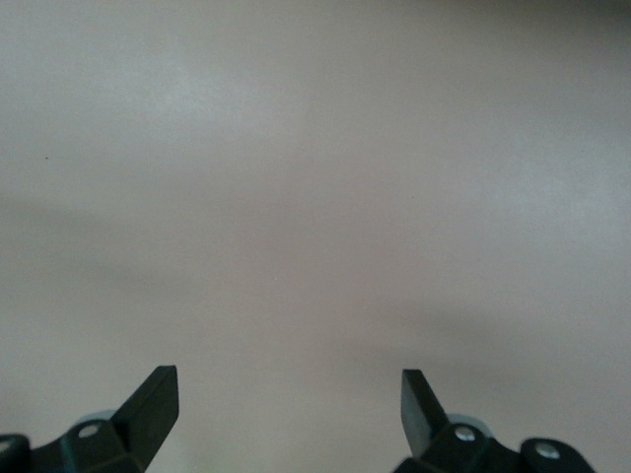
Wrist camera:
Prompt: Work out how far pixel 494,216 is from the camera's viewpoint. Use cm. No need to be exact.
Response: 52 cm

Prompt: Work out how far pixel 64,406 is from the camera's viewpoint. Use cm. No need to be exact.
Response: 59 cm

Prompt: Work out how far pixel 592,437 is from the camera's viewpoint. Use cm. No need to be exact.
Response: 56 cm

